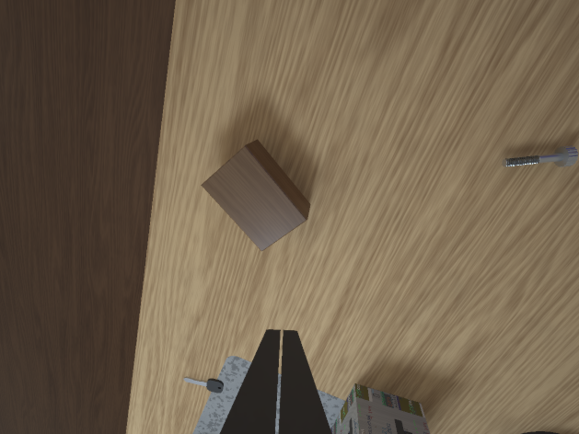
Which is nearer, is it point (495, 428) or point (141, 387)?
point (495, 428)

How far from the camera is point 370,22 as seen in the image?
18.6 centimetres

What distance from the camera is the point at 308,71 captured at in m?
0.202

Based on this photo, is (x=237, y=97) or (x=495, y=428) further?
(x=495, y=428)

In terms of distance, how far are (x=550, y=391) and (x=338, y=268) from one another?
25.7cm

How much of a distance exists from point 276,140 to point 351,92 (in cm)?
6.6

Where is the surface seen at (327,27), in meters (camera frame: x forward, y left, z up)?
(0.190, -0.026, 0.131)

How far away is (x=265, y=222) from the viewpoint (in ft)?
0.695

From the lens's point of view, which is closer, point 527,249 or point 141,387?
point 527,249

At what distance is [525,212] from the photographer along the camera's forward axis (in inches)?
8.59

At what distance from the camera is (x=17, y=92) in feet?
3.827

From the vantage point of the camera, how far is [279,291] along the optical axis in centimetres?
28.0

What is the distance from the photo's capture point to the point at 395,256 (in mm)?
248

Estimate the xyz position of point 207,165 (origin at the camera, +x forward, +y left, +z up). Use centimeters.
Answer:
(23.9, 7.0, 4.5)

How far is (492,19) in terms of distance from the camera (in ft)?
0.578

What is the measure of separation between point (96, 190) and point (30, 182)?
335 mm

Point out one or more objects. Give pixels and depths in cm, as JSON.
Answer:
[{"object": "bolt", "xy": [557, 157], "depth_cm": 19.2}, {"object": "block", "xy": [258, 195], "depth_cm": 20.4}, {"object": "key", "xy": [209, 384], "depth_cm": 34.4}]

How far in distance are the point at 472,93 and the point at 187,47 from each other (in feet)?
0.684
